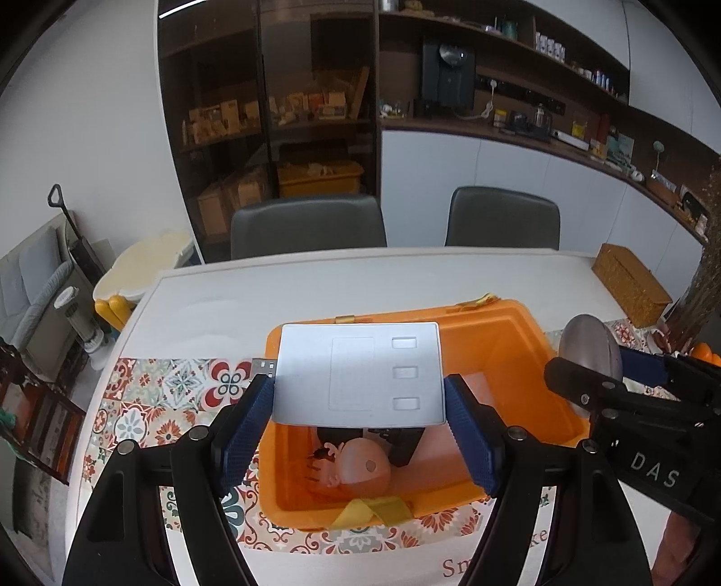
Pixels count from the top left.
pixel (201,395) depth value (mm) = 371
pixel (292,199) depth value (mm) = 626
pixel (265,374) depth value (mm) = 110
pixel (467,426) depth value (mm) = 84
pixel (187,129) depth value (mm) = 845
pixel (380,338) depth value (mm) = 123
